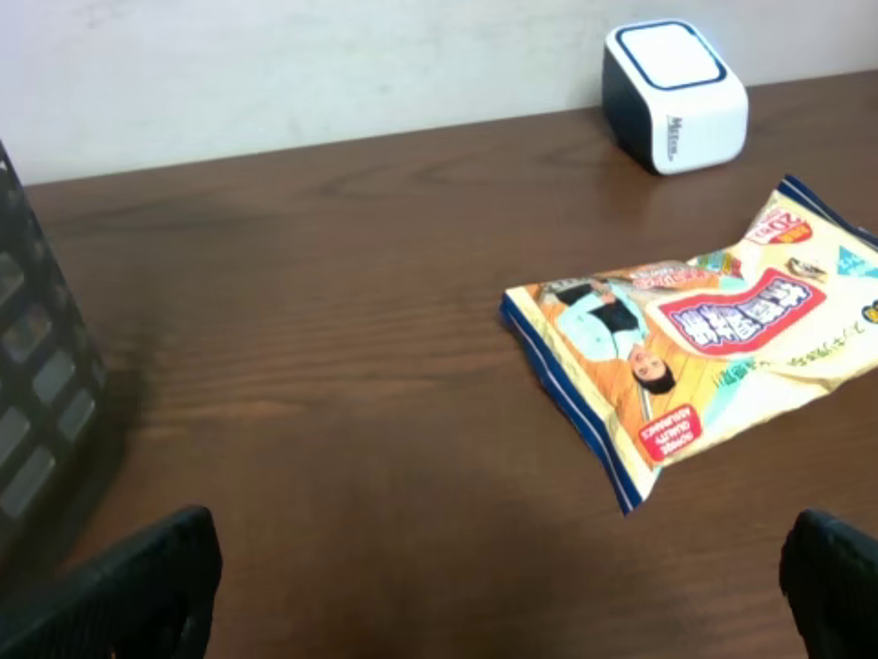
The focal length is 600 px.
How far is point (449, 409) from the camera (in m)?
0.31
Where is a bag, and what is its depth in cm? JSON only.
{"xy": [739, 330], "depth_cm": 30.1}
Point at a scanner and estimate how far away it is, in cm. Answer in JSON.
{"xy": [674, 92], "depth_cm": 45.0}
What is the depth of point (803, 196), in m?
0.36
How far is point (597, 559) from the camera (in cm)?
24.5
